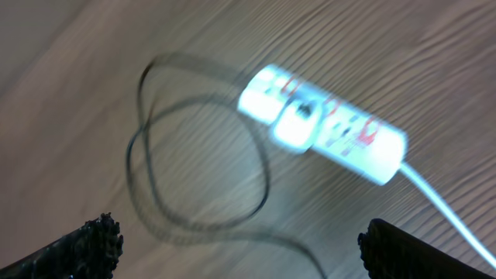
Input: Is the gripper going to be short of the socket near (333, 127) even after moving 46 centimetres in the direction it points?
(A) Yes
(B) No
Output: B
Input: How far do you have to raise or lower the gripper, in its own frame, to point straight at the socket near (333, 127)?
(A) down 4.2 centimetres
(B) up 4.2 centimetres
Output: A
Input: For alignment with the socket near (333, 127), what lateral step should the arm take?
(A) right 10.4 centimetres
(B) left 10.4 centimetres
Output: A
